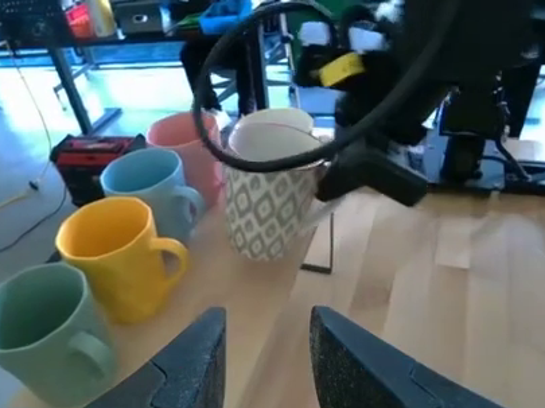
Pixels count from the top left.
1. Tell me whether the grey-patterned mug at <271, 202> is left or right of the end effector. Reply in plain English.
The answer is right.
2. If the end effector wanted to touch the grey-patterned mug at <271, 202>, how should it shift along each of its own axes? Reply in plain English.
Go 0.027 m to the right, 0.034 m down and 0.257 m forward.
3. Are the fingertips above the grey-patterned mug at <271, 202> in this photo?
No.
